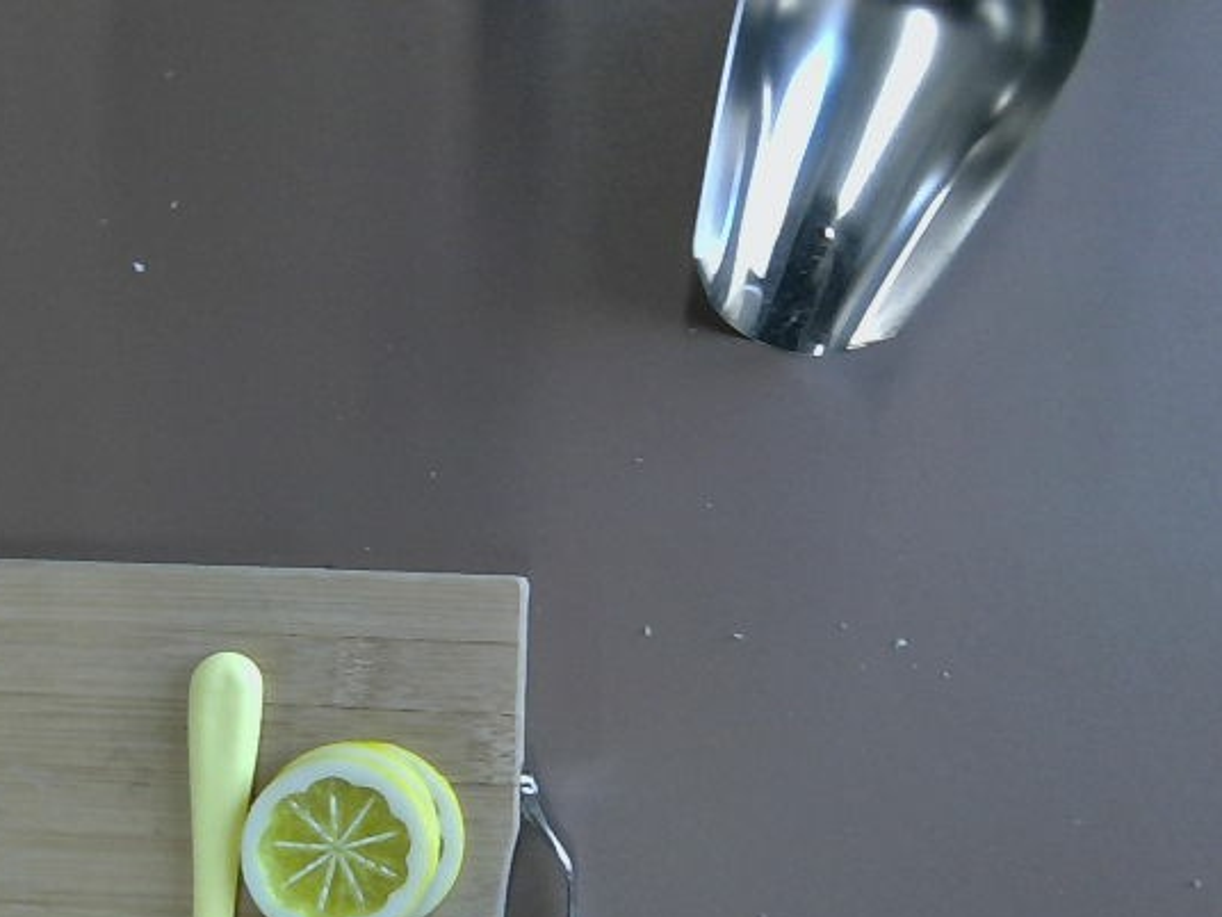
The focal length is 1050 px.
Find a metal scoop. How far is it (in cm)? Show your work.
Location: (874, 119)
Opposite edges: (711, 136), (999, 185)
Apparent size = sqrt((999 - 711)^2 + (185 - 136)^2) = 292 px
Actual size ≈ 8.5 cm
Distance from the camera = focal length * actual size / apparent size = 1050 * 8.5 / 292 = 30.6 cm
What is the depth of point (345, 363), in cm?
34.7
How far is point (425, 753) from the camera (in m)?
0.331
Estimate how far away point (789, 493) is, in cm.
34.1
